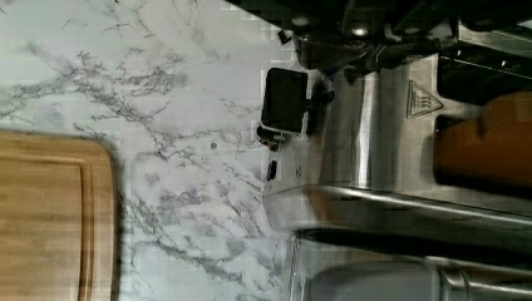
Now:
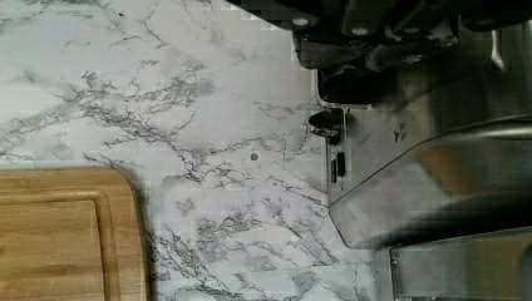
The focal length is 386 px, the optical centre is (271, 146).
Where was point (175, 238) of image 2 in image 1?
[140, 203]
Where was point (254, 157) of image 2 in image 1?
[213, 146]
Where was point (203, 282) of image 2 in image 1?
[159, 239]
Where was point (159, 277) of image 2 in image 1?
[125, 231]
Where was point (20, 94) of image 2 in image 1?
[23, 64]
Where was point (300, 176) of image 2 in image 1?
[248, 166]
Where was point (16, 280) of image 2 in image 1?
[14, 220]
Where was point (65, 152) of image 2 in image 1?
[59, 120]
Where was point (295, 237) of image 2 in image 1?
[235, 214]
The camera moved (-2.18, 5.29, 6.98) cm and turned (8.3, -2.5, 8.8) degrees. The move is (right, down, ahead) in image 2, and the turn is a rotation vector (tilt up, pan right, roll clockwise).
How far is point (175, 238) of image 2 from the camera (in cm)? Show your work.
Match in image 1: (140, 203)
Lens distortion: small
Without the rotation = (140, 203) rotated by (-8.3, 2.5, -8.8) degrees = (169, 279)
Shift in y = 279 - 238 = 41 px
Pixels from centre = 279 - 146 = 133 px
Depth = (focal length * move down - pixels from centre * move ahead) / shift = (386 * 5.29 - 133 * 6.98) / 41 = (2041.94 - 928.34) / 41 = 1113.6 / 41 = 27.2 cm
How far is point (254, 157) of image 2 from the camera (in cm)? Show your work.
Match in image 1: (213, 146)
Lens distortion: small
Without the rotation = (213, 146) rotated by (-8.3, 2.5, -8.8) degrees = (234, 210)
Shift in y = 210 - 157 = 53 px
Pixels from centre = 210 - 146 = 64 px
Depth = (focal length * move down - pixels from centre * move ahead) / shift = (386 * 5.29 - 64 * 6.98) / 53 = (2041.94 - 446.72) / 53 = 1595.22 / 53 = 30.1 cm
